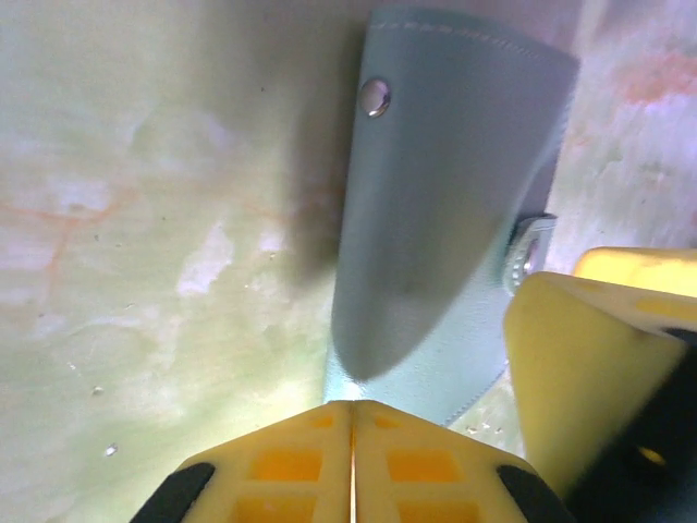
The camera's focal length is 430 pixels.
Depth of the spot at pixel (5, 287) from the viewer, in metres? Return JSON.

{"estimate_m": 0.06}

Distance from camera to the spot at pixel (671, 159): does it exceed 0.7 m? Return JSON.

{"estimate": false}

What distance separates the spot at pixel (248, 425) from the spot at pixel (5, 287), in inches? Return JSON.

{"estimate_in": 2}

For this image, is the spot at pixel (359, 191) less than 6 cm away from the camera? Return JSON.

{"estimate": false}

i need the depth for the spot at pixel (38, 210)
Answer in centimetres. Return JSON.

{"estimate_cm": 6}

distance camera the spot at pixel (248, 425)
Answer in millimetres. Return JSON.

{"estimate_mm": 101}

